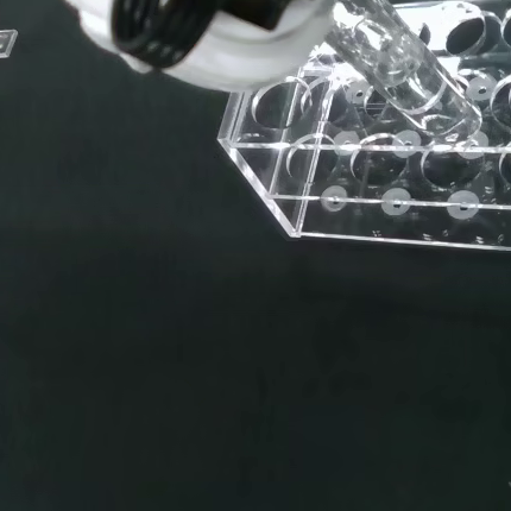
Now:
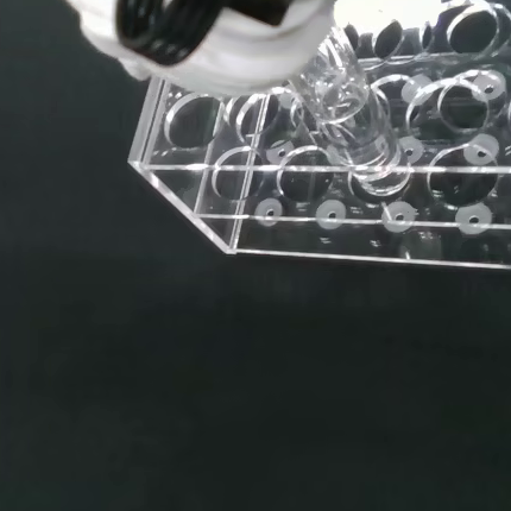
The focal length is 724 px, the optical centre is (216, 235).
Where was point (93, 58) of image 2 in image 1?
hidden
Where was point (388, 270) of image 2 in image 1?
[449, 255]
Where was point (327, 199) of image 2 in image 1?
[393, 186]
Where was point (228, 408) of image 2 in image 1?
[291, 380]
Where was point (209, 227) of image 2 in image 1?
[280, 209]
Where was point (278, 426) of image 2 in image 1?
[340, 397]
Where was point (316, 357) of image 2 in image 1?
[378, 334]
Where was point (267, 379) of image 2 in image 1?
[330, 354]
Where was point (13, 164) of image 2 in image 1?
[80, 149]
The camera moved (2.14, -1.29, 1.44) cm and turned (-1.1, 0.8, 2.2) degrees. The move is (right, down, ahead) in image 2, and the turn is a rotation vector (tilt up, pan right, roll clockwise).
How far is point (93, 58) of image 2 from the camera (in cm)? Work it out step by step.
Match in image 1: hidden, so can't triangulate
Estimated depth ~ 34.7 cm
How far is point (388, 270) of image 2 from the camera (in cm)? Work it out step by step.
Match in image 1: (449, 255)
Lens distortion: small
With the camera's turn undone = (449, 255) rotated by (1.1, -0.8, -2.2) degrees = (438, 232)
Shift in x = 438 - 388 = 50 px
Pixels from centre = 438 - 216 = 222 px
Depth = (focal length * move right - pixels from centre * move ahead) / shift = (724 * 2.14 - 222 * 1.44) / 50 = (1549.36 - 319.68) / 50 = 1229.68 / 50 = 24.6 cm
